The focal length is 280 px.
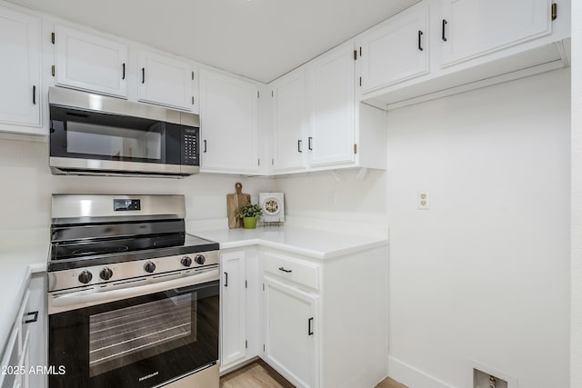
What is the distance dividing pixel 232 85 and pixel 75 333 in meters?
1.91

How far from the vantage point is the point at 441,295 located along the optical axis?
168 centimetres

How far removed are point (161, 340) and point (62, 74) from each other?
162 centimetres

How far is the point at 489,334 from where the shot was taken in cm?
149

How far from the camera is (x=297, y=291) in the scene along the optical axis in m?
1.66

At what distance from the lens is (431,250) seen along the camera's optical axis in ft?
5.68

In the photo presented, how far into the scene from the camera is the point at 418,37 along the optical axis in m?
1.46

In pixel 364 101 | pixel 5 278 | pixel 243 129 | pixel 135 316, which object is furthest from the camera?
pixel 243 129

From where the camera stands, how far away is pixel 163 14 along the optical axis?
1.56 meters

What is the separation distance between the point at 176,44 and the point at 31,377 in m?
1.95

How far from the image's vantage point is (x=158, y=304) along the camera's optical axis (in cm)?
151

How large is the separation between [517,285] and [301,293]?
1.12 meters

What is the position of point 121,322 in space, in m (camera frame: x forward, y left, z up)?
(1.41, 0.86, -0.65)

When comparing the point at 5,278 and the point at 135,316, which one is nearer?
the point at 5,278

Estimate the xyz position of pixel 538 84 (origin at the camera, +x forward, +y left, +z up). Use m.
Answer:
(1.35, -1.21, 0.53)

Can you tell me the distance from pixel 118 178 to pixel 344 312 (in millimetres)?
1796

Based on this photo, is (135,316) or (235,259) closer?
(135,316)

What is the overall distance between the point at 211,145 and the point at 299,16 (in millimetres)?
1097

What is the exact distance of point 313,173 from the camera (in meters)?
2.46

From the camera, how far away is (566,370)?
1268mm

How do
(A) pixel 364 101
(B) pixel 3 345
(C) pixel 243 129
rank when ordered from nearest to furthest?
1. (B) pixel 3 345
2. (A) pixel 364 101
3. (C) pixel 243 129

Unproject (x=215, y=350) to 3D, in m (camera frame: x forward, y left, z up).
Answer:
(1.71, 0.46, -0.97)

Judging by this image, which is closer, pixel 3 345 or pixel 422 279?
pixel 3 345
